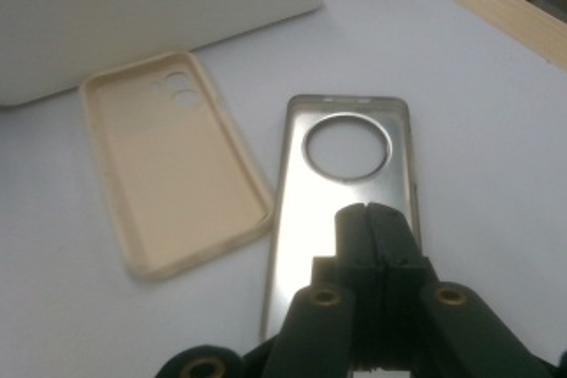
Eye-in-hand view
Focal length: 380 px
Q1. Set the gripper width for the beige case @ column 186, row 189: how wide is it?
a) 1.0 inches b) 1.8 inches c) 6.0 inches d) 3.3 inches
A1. d

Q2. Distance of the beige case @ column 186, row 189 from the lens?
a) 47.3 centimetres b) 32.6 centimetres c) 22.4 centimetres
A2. c

